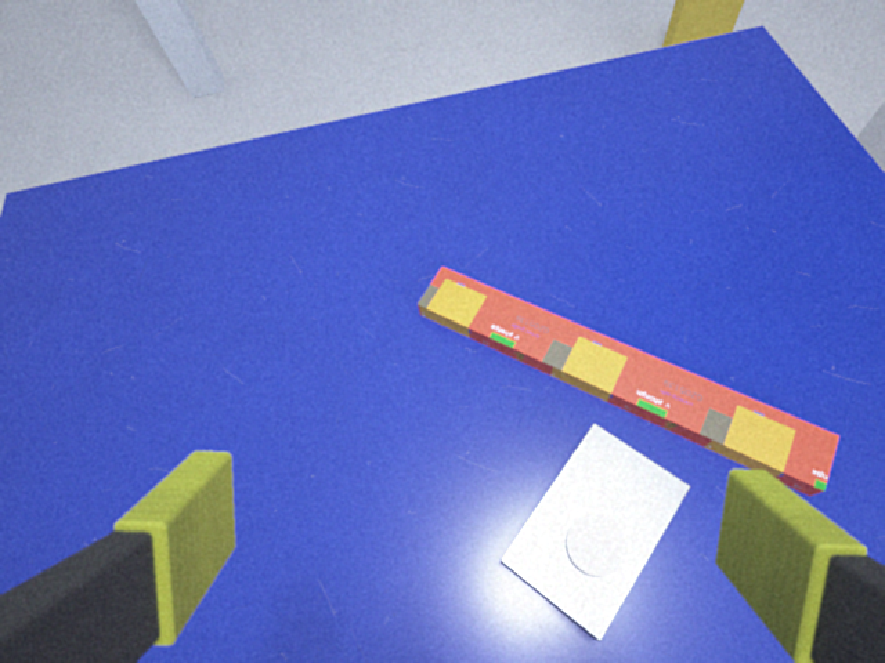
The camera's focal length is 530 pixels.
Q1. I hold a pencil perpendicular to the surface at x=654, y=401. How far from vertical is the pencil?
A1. 0 degrees

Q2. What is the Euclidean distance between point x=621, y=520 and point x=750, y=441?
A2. 0.089 m

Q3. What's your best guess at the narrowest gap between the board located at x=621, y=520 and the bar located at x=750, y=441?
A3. 0.023 m

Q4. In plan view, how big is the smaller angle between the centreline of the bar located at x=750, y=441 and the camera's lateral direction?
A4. 30 degrees

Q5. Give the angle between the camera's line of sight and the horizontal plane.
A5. 62 degrees

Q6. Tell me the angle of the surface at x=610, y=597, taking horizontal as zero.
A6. 0 degrees

